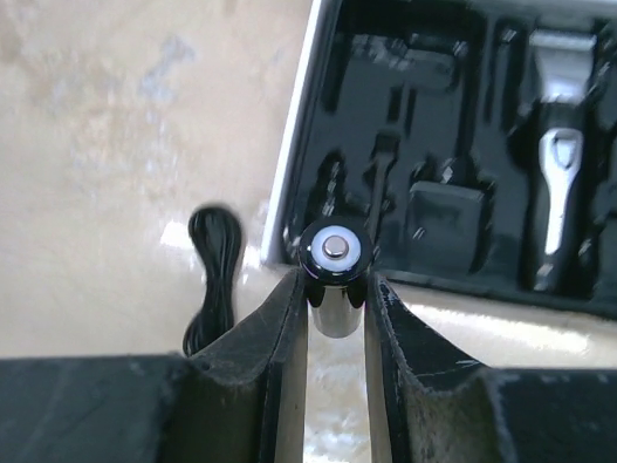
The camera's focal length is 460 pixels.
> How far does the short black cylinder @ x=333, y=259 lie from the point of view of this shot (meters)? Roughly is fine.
0.11 m.
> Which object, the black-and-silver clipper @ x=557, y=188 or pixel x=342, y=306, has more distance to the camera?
The black-and-silver clipper @ x=557, y=188.
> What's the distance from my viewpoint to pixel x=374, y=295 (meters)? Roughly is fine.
0.12 m.
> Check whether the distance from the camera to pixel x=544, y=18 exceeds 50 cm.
No.
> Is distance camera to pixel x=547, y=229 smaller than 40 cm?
Yes.
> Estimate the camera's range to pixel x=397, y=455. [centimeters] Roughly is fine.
6 cm.
